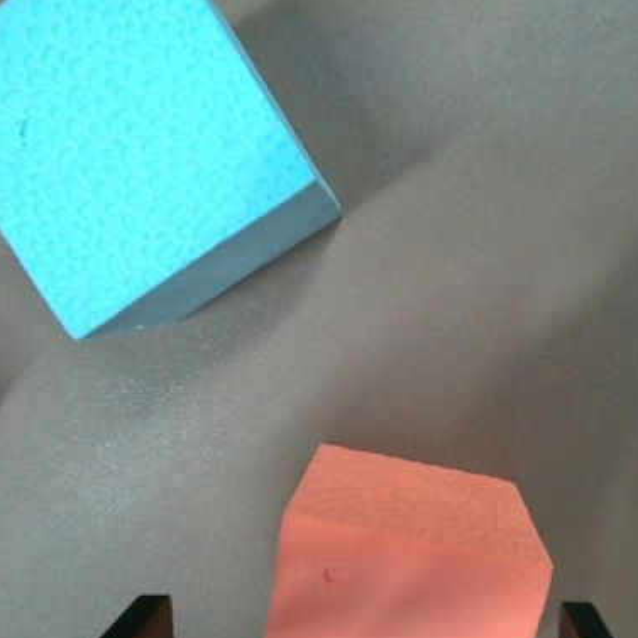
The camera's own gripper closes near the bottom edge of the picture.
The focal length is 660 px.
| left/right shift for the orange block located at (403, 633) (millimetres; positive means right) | +9 |
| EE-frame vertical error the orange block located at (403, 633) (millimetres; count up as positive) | +11 |
